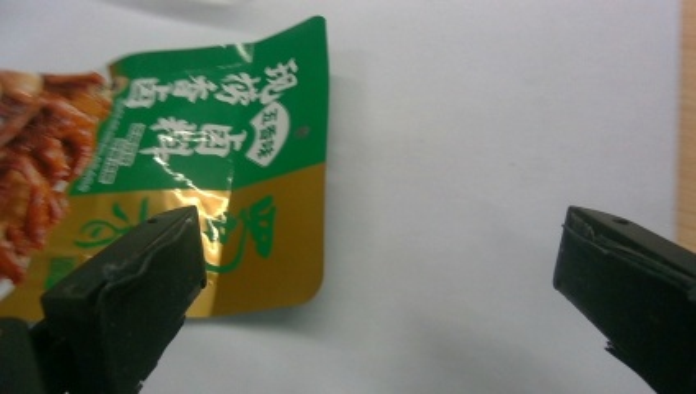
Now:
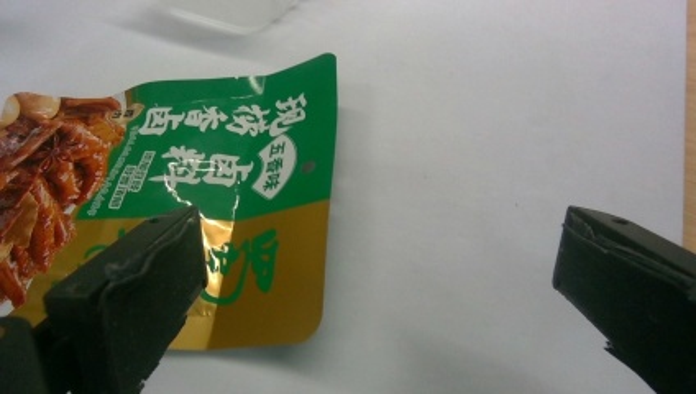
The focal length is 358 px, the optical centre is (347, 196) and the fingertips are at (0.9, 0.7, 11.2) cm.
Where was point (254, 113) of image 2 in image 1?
[244, 81]
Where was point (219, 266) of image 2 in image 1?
[217, 236]
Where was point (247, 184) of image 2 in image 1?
[240, 153]
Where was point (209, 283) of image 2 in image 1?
[208, 263]
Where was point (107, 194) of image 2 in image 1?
[98, 169]
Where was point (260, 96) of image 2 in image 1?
[249, 64]
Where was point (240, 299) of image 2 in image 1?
[240, 266]
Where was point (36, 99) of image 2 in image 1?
[17, 77]
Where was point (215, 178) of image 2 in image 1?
[208, 148]
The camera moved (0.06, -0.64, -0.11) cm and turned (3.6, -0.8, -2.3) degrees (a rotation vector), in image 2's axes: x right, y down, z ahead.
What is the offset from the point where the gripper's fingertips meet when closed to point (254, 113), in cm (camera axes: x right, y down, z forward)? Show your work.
Same point in image 1: (244, 81)
Lens distortion: small
Corrected for the turn = (244, 81) rotated by (-3.6, 0.8, 2.3) degrees = (255, 102)
Disparity in y = 102 - 113 = -11 px
Pixels from centre = 102 - 196 = -94 px
Depth = (focal length * move down - pixels from centre * move ahead) / disparity = (358 * (-0.64) - (-94) * (-0.11)) / (-11) = (-229.12 - 10.34) / (-11) = -239.46 / (-11) = 21.8 cm
Right of the camera = (x - centre x) * depth / focal length = (254 - 347) * 21.8 / 358 = -5.7 cm
Down from the camera = (y - centre y) * depth / focal length = (113 - 196) * 21.8 / 358 = -5.1 cm
Offset = (right, down, depth) - fingertips = (-5.7, -5.1, 21.8) - (0.9, 0.7, 11.2) = (-6.6, -5.8, 10.6) cm
Between the fingers? no
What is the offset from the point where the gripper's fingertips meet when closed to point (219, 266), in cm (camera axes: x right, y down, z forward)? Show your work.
Same point in image 1: (217, 236)
Lens distortion: small, but there's too little parallax to triangulate reliably
Depth by eye ≈ 16.3 cm
Right of the camera = (x - centre x) * depth / focal length = (219 - 347) * 16.3 / 358 = -5.8 cm
Down from the camera = (y - centre y) * depth / focal length = (266 - 196) * 16.3 / 358 = 3.2 cm
Offset = (right, down, depth) - fingertips = (-5.8, 3.2, 16.3) - (0.9, 0.7, 11.2) = (-6.7, 2.5, 5.1) cm
Between the fingers? no
